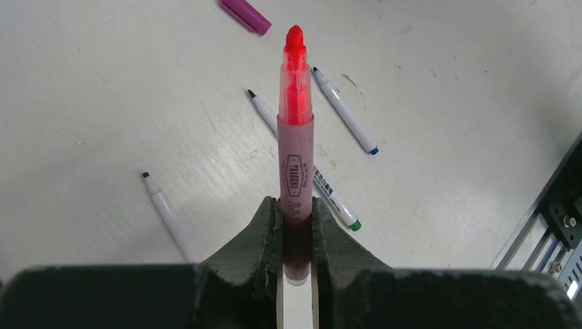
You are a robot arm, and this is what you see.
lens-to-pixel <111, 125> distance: 8 inches
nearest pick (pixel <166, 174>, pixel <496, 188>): Pixel <166, 174>
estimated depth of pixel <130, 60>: 9 inches
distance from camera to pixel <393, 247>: 11 inches
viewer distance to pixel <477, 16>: 14 inches
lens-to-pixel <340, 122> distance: 11 inches
